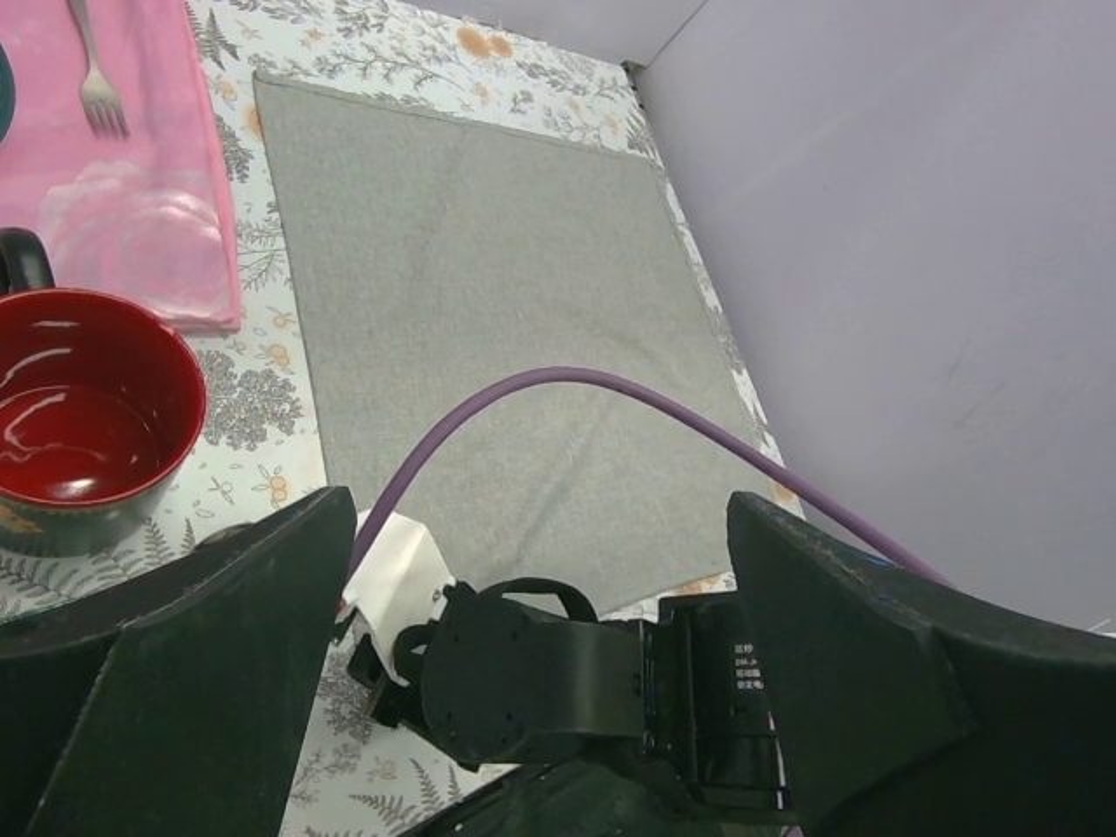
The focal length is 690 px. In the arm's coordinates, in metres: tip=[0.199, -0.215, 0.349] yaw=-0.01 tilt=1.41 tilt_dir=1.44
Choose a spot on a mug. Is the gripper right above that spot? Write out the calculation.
Mug: pixel (102, 387)
Where the gripper would land: (187, 676)
Error right in the image ≈ -0.086 m
Error up in the image ≈ 0.141 m
Image right, in the arm's axes = (cos(yaw), sin(yaw)) = (cos(-0.01), sin(-0.01)) = (1.000, -0.010)
Image up, in the arm's axes = (-sin(yaw), cos(yaw)) = (0.010, 1.000)
Move = error right × image right + error up × image up = -0.086 × (1.000, -0.010) + 0.141 × (0.010, 1.000) = (-0.085, 0.142) m
Goal = tip + move = (0.199, -0.215) + (-0.085, 0.142) = (0.114, -0.073) m
Length of the move = √((-0.085)² + 0.142²) = 0.165 m
Lined up (within 0.02 m)? 0.165 ≥ 0.02, so no
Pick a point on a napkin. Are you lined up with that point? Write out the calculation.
Napkin: pixel (129, 213)
Where the gripper would land: (187, 676)
Error right in the image ≈ -0.106 m
Error up in the image ≈ 0.273 m
Image right, in the arm's axes = (cos(yaw), sin(yaw)) = (cos(-0.01), sin(-0.01)) = (1.000, -0.010)
Image up, in the arm's axes = (-sin(yaw), cos(yaw)) = (0.010, 1.000)
Move = error right × image right + error up × image up = -0.106 × (1.000, -0.010) + 0.273 × (0.010, 1.000) = (-0.103, 0.274) m
Goal = tip + move = (0.199, -0.215) + (-0.103, 0.274) = (0.096, 0.059) m
Length of the move = √((-0.103)² + 0.274²) = 0.293 m
Lined up (within 0.02 m)? 0.293 ≥ 0.02, so no
